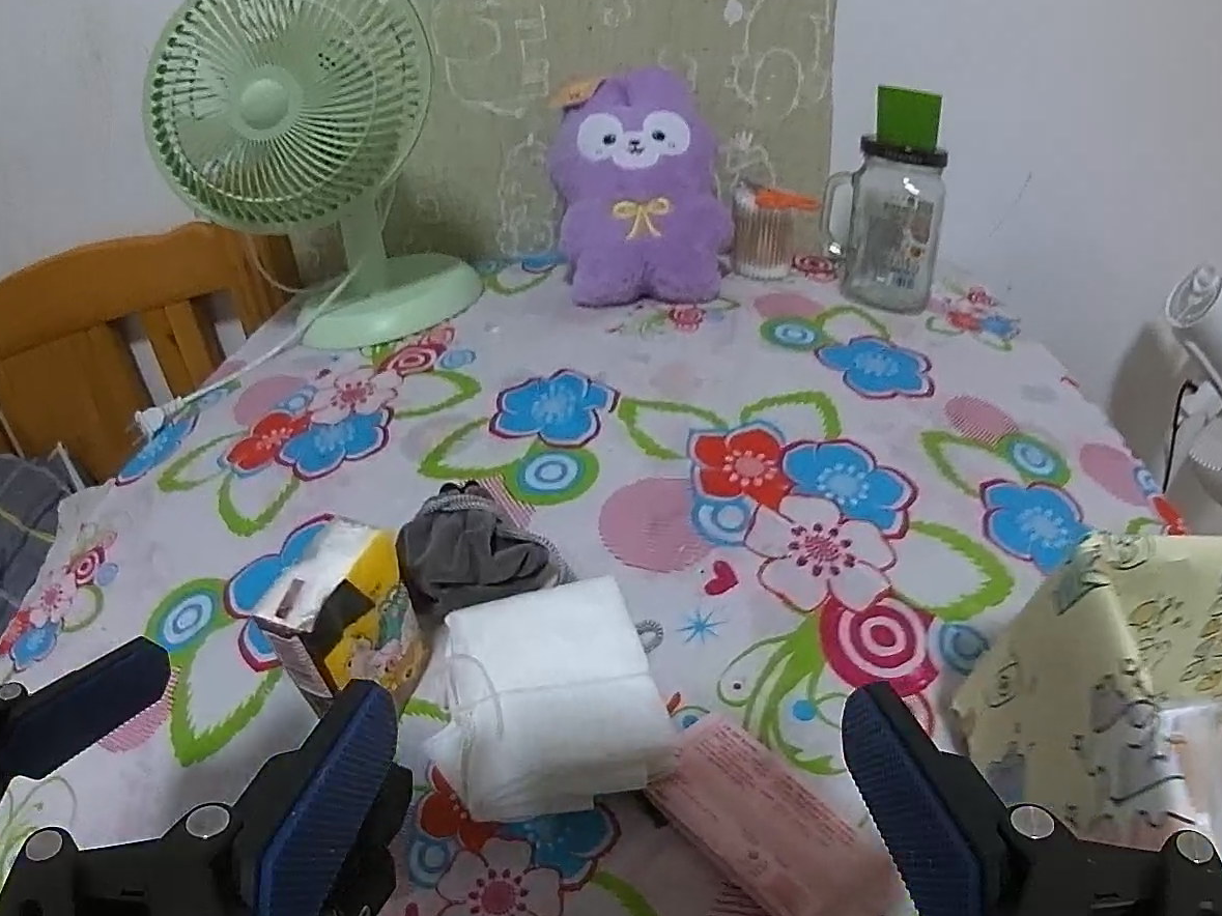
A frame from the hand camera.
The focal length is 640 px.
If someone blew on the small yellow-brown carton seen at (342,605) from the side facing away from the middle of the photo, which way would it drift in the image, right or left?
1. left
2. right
2.
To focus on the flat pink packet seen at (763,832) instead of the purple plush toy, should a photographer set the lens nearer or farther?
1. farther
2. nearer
2.
